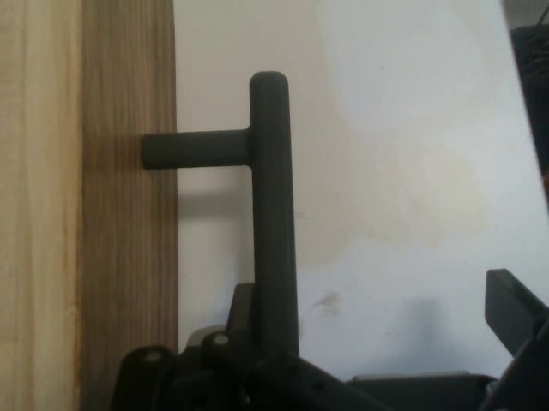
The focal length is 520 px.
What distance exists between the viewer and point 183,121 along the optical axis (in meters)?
0.267

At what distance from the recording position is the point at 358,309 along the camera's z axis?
248mm

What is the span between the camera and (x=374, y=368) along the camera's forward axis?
244 millimetres

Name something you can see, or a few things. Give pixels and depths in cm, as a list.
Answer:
- black T-shaped handle [273, 214]: 15.9 cm

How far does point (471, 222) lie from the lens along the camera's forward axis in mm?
249

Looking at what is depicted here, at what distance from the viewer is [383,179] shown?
0.837 ft

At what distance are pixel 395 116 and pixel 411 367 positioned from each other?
121 millimetres

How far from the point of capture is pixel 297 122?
26.3cm

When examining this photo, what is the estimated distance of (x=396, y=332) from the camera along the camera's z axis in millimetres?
245

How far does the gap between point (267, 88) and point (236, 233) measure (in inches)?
4.14

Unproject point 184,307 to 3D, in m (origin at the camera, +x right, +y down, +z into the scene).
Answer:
(-0.045, 0.051, 0.255)

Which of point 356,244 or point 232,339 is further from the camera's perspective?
point 356,244

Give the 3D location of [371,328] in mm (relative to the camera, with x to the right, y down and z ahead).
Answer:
(45, 59, 247)

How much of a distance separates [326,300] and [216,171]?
0.277 ft

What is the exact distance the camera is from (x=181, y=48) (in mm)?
272

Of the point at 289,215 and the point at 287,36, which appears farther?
the point at 287,36

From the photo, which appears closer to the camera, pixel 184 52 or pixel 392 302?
pixel 392 302

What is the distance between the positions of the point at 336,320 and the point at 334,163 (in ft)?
0.252
